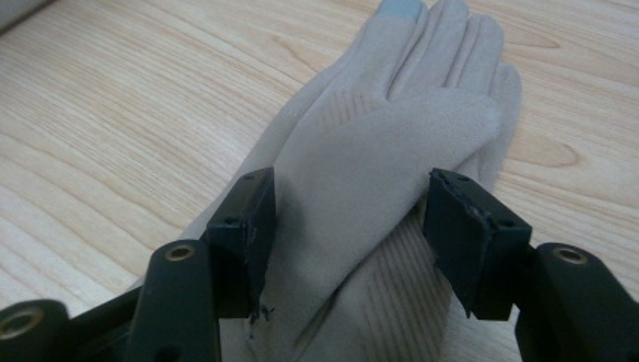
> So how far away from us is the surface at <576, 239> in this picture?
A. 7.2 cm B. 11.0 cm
B
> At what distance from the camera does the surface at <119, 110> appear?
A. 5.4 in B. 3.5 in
A
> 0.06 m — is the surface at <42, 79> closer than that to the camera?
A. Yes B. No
B
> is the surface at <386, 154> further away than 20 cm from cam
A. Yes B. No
B
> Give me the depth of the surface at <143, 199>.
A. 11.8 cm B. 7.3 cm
A
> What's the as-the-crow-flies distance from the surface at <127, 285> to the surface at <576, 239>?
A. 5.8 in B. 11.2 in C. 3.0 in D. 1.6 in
A
